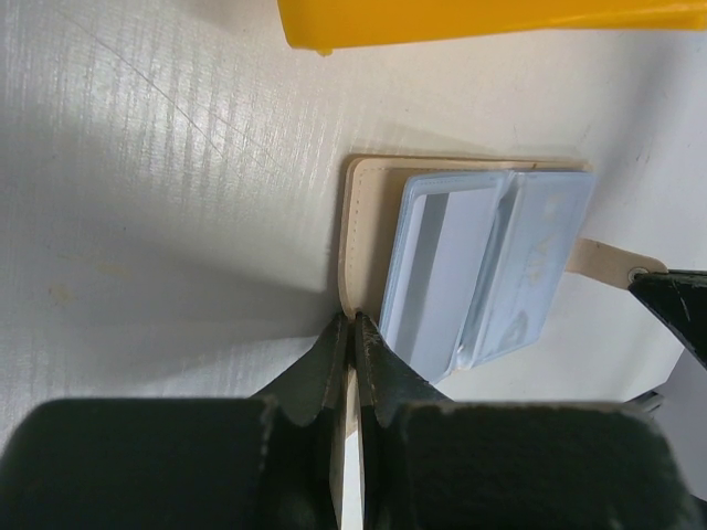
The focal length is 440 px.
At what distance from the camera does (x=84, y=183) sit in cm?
8.6

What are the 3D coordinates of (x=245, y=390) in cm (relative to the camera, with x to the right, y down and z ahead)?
(-3.4, 3.7, 13.4)

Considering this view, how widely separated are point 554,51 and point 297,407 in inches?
6.47

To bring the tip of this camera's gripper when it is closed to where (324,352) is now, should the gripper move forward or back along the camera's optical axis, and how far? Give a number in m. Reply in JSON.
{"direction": "back", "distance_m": 0.044}

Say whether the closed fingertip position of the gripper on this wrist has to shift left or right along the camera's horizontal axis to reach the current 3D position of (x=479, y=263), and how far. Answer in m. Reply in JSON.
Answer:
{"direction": "right", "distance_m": 0.051}

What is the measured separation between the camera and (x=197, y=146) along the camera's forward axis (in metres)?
0.096

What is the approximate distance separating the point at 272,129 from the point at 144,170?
31mm

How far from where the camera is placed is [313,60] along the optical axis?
10.5 cm

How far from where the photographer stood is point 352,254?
136 mm

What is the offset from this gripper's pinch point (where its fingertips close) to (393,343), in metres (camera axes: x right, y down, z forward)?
(0.015, 0.009, 0.008)

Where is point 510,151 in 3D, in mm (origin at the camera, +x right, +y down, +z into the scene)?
(62, -48, 172)

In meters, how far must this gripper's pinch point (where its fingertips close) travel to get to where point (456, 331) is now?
0.056

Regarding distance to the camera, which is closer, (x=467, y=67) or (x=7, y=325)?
(x=7, y=325)

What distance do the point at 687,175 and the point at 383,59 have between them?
0.320m

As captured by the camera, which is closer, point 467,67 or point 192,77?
point 192,77

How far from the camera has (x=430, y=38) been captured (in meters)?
0.068

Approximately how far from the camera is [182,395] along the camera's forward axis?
0.120 m

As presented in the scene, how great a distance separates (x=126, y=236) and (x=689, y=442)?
863 mm

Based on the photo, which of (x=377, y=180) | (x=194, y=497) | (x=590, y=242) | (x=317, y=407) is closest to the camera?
(x=194, y=497)

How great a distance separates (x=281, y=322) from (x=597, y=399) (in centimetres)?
41.8

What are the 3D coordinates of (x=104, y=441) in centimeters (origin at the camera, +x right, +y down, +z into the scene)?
(-1.9, 1.2, 3.2)

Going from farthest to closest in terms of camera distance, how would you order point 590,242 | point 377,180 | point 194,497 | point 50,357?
point 590,242, point 377,180, point 50,357, point 194,497

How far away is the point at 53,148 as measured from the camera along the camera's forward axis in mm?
80

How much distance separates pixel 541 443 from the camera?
0.031 m

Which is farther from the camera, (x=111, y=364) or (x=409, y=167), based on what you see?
(x=409, y=167)

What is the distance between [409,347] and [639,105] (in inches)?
7.36

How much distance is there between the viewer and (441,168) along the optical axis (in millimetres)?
148
